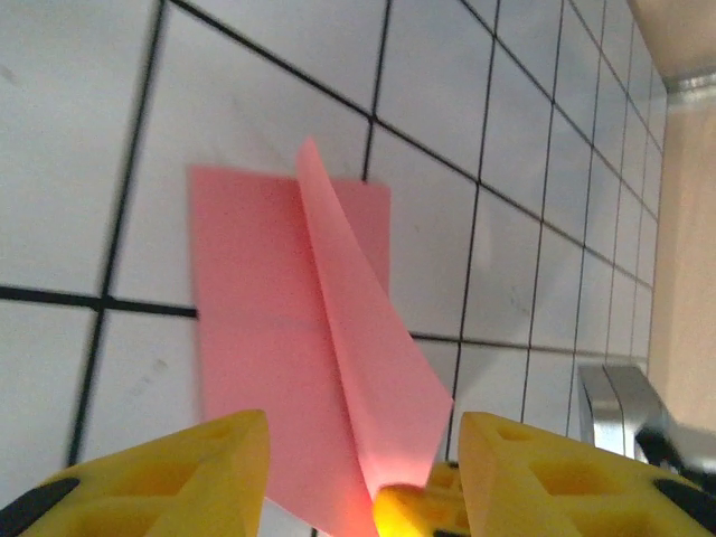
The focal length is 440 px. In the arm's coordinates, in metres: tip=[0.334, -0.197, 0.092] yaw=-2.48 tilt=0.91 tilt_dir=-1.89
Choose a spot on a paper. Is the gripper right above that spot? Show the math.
Paper: at (304, 340)
Spot straight below the gripper: (187, 371)
Offset right in the image ≈ 0.050 m
Offset up in the image ≈ 0.004 m
Image right, in the arm's axes = (cos(yaw), sin(yaw)) = (cos(-2.48), sin(-2.48)) = (-0.789, -0.614)
Image up, in the arm's axes = (-sin(yaw), cos(yaw)) = (0.614, -0.789)
Move = offset right × image right + offset up × image up = 0.050 × (-0.789, -0.614) + 0.004 × (0.614, -0.789) = (-0.037, -0.034) m
Goal = tip + move = (0.334, -0.197) + (-0.037, -0.034) = (0.297, -0.231) m
Length of the move = √((-0.037)² + (-0.034)²) = 0.050 m
Lined up (within 0.02 m)? 0.050 ≥ 0.02, so no
